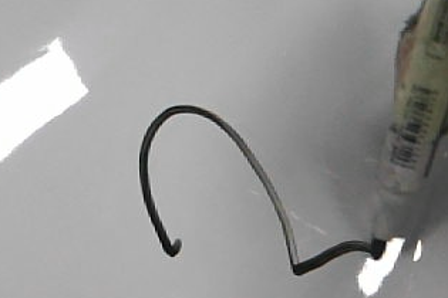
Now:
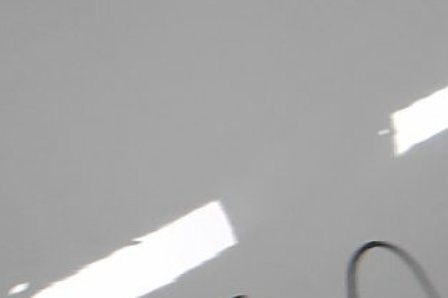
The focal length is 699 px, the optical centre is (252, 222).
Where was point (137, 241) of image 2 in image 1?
out of view
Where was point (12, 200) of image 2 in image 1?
out of view
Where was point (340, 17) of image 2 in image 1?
out of view
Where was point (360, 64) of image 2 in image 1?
out of view
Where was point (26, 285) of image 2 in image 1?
out of view
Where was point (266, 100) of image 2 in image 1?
out of view
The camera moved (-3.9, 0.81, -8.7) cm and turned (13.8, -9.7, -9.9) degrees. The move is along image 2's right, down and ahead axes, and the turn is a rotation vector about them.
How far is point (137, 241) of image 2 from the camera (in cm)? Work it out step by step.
Match in image 1: out of view, so can't triangulate
Depth by eye ~ 26.3 cm
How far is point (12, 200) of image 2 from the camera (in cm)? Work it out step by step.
Match in image 1: out of view, so can't triangulate
Depth by eye ~ 25.5 cm
